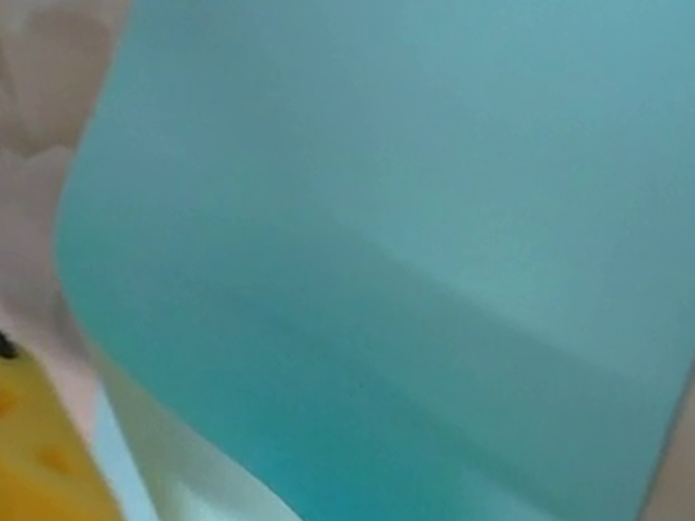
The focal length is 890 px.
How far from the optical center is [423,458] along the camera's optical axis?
11.9cm

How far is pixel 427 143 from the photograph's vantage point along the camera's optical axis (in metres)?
0.112

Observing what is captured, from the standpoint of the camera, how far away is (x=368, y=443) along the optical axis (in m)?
0.124

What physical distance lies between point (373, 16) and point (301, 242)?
0.104 feet

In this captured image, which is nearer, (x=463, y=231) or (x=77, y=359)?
(x=463, y=231)

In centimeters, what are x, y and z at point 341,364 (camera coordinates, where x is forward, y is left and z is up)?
(12.5, 0.1, -1.5)

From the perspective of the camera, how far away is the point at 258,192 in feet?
0.425

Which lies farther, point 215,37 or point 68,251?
point 68,251

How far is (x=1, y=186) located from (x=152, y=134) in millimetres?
43

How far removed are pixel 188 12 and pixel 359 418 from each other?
0.209 ft

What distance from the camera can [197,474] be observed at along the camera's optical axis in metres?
0.146

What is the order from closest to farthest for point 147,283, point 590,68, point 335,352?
point 590,68, point 335,352, point 147,283

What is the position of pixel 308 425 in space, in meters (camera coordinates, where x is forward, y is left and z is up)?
(0.130, 0.006, -0.025)

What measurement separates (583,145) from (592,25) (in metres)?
0.013

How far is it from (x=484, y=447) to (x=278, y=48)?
0.060 meters

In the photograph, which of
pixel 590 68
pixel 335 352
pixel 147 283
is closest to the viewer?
pixel 590 68

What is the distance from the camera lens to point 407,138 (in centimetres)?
11.4

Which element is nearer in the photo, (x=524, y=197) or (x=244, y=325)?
(x=524, y=197)

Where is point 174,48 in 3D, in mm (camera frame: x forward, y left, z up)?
(135, 26, 31)

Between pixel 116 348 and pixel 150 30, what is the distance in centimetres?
5.3

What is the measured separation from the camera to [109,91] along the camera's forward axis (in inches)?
5.69

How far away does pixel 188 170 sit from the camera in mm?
137

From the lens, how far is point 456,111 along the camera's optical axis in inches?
4.29
